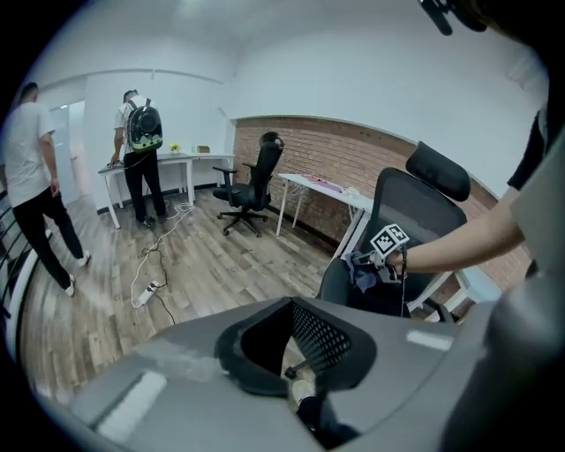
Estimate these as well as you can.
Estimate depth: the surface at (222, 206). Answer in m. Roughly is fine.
1.9

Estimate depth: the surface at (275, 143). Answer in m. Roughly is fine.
1.0

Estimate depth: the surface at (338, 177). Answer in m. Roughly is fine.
1.4

